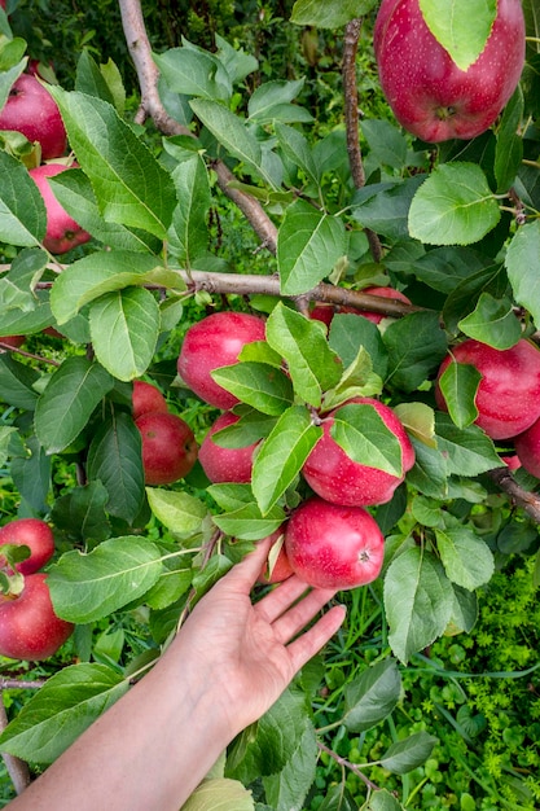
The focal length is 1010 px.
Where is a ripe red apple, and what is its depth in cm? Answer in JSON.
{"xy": [350, 472], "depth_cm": 64.6}
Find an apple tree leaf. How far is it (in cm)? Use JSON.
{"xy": [117, 163], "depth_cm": 59.1}
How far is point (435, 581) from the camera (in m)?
0.733
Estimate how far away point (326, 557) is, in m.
0.687
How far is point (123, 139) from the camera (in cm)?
58.6
